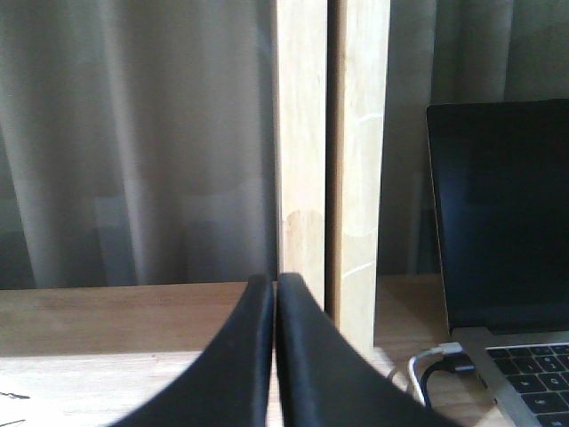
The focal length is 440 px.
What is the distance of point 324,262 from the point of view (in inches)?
9.33

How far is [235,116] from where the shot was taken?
541 mm

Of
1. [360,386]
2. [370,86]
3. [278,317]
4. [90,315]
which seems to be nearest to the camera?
[360,386]

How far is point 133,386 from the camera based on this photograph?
0.363 meters

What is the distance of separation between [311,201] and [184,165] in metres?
0.370

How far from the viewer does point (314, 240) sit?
8.53 inches

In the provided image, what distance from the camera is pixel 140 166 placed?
0.546 metres

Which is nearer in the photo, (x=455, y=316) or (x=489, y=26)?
(x=455, y=316)

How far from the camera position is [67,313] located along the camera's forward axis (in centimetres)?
47.3

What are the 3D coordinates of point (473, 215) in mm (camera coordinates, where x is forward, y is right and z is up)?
(429, 193, -18)

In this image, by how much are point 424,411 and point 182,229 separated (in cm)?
53.3

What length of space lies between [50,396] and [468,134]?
426 mm

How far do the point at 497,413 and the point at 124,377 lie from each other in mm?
291

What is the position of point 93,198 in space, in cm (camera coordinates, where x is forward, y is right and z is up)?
(55.7, -22.3, -0.2)

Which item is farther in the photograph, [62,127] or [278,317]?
[62,127]

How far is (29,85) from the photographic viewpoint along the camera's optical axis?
512mm

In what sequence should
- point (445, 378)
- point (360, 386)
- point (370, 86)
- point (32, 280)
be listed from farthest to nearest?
point (32, 280) > point (445, 378) > point (370, 86) > point (360, 386)

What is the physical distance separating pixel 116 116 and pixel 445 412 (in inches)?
17.62

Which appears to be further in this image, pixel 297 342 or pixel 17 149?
pixel 17 149

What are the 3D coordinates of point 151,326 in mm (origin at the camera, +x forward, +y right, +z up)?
(445, -120, -128)

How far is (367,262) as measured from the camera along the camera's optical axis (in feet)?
0.745

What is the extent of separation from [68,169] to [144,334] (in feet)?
0.772

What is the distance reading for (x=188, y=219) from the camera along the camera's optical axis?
572 millimetres
